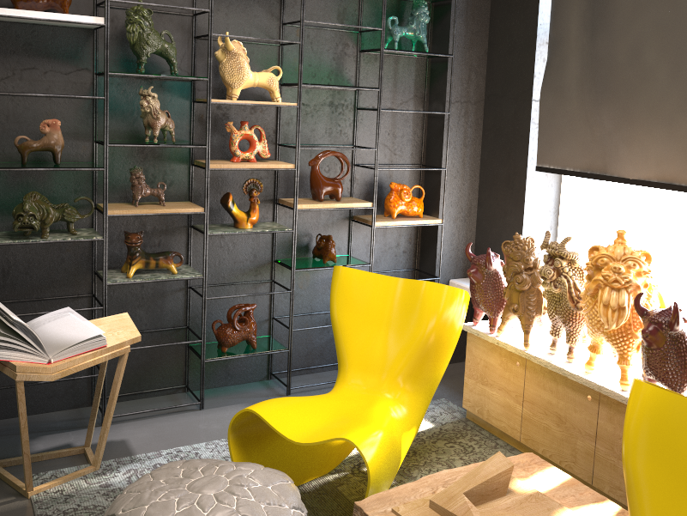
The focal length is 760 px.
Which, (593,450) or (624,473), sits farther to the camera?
(593,450)

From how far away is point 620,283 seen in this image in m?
2.99

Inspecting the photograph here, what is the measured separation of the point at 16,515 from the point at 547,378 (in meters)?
2.28

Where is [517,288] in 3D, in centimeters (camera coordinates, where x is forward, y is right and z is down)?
(358, 82, 14)

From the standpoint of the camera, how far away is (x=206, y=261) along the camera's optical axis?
3935 millimetres

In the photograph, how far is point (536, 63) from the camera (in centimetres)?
427

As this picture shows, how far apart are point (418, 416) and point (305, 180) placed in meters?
1.65

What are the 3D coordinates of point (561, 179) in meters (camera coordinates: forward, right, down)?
(4.53, 1.32, -0.48)

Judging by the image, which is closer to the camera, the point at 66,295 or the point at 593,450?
the point at 593,450

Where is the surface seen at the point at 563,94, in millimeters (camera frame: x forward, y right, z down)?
(4076, 1209, -892)

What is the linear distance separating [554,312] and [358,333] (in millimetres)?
889

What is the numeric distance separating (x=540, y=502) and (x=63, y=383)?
8.23 feet

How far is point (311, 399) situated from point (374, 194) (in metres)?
1.47

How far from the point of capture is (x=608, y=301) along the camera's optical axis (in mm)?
3012

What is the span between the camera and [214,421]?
156 inches

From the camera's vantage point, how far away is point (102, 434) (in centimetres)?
338

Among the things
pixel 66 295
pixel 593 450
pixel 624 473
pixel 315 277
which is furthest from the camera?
pixel 315 277

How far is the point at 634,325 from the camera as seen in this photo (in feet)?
10.1

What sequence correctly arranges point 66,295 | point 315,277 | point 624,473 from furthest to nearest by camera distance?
1. point 315,277
2. point 66,295
3. point 624,473

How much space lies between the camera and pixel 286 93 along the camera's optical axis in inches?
167

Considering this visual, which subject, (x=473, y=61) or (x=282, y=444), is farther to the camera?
(x=473, y=61)

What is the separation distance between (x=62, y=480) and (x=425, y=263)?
97.6 inches

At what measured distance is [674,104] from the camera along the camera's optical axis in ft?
11.3
